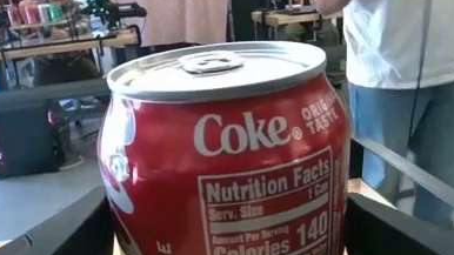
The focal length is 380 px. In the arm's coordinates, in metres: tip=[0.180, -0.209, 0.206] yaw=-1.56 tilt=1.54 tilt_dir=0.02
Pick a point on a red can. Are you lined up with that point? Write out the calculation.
Red can: at (222, 222)
Going straight down, the gripper lands at: (238, 205)
Offset right in the image ≈ -0.004 m
Offset up in the image ≈ -0.029 m
Image right, in the arm's axes = (cos(yaw), sin(yaw)) = (cos(-1.56), sin(-1.56)) = (0.011, -1.000)
Image up, in the arm's axes = (-sin(yaw), cos(yaw)) = (1.000, 0.011)
Move = offset right × image right + offset up × image up = -0.004 × (0.011, -1.000) + (-0.029) × (1.000, 0.011) = (-0.029, 0.004) m
Goal = tip + move = (0.180, -0.209) + (-0.029, 0.004) = (0.151, -0.205) m
Distance to move = √((-0.029)² + 0.004²) = 0.029 m
Lined up (within 0.02 m)? 0.029 ≥ 0.02, so no
